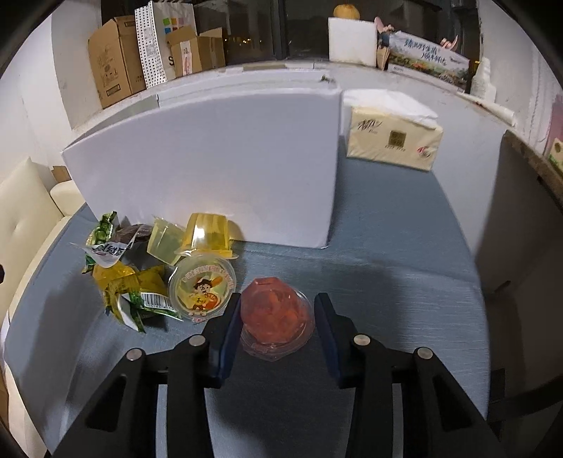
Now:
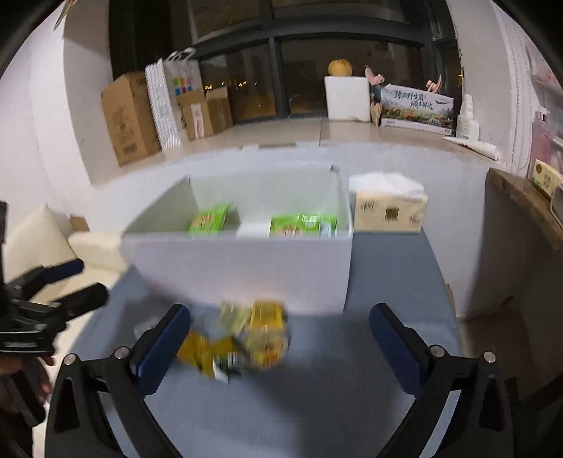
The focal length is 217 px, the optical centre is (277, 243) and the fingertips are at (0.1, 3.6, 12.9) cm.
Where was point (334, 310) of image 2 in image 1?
[313, 243]
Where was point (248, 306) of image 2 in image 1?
[187, 222]
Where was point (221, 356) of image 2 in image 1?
[133, 292]
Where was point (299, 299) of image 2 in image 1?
[258, 216]
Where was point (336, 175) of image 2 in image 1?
[328, 85]
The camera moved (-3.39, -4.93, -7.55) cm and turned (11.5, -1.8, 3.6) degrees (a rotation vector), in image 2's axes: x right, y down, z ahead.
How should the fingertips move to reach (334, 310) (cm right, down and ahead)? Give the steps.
Same point in image 1: (313, 243)
Lens distortion: too large to triangulate
Estimated depth ≈ 24.1 cm
Right of the camera ≈ 6.7 cm
Down from the camera ≈ 7.9 cm
Offset = (right, down, depth) - fingertips = (6.7, 7.9, 24.1) - (0.1, 3.6, 12.9) = (6.6, 4.3, 11.2) cm
Is that point where the fingertips would close? no
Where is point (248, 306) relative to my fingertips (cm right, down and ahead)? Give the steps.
Same point in image 1: (187, 222)
Lens distortion: small
Corrected for the turn = (187, 222) rotated by (-11.5, 1.8, -3.6) degrees = (195, 271)
Disparity in x = 195 - 248 = -53 px
Pixels from centre = 195 - 277 = -82 px
Depth = (focal length × move right - pixels from centre × move ahead) / disparity = (217 × (-3.39) - (-82) × (-7.55)) / (-53) = (-735.63 - 619.1) / (-53) = -1354.73 / (-53) = 25.6 cm
Right of the camera ≈ -3.5 cm
Down from the camera ≈ 7.7 cm
Offset = (right, down, depth) - fingertips = (-3.5, 7.7, 25.6) - (0.1, 3.6, 12.9) = (-3.6, 4.1, 12.7) cm
Is that point where the fingertips would close? no
